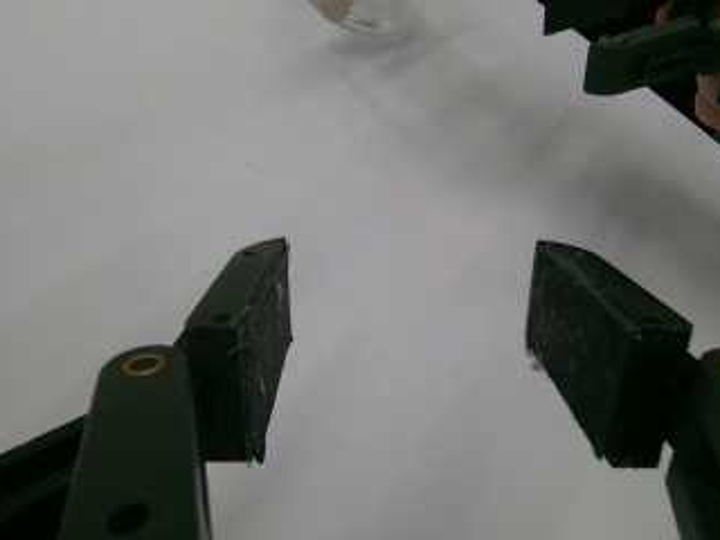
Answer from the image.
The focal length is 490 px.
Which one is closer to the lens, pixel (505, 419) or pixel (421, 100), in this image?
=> pixel (505, 419)
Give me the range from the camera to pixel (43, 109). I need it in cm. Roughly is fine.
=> ~20 centimetres
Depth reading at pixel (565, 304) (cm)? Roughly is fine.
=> ~9 centimetres
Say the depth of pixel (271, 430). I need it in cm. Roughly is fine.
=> ~17 centimetres
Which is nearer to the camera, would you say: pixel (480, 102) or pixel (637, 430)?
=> pixel (637, 430)
